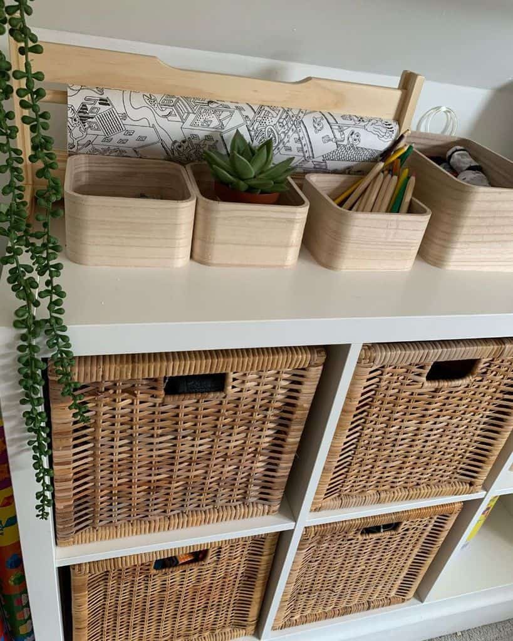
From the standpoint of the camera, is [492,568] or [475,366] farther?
[492,568]

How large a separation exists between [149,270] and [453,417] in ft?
1.84

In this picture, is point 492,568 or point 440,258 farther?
point 492,568

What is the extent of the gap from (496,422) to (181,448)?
0.56 metres

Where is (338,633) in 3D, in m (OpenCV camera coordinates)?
(0.18, 0.68, 1.18)

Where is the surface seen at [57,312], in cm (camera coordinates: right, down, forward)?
(-21, -1, 58)

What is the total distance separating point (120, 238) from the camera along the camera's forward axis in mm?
711

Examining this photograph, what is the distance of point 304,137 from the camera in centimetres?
93

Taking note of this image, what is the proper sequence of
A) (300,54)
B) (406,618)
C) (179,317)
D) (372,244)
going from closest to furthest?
(179,317) < (372,244) < (300,54) < (406,618)

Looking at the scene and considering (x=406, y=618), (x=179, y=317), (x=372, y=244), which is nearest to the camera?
(x=179, y=317)

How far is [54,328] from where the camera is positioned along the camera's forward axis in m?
0.58

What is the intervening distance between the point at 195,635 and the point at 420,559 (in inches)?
19.3

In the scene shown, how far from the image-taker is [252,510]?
0.91 m

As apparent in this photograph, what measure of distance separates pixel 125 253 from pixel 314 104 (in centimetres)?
46

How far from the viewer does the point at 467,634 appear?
138 centimetres

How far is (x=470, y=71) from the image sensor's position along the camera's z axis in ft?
3.76

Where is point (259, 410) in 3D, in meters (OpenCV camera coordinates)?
(0.00, 0.13, 0.79)

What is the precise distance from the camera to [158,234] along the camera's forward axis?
28.4 inches

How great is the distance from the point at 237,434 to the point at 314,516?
253 mm

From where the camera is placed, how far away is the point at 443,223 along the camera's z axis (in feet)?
2.87

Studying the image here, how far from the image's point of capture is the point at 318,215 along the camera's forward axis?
0.84 metres

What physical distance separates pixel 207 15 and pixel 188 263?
18.3 inches
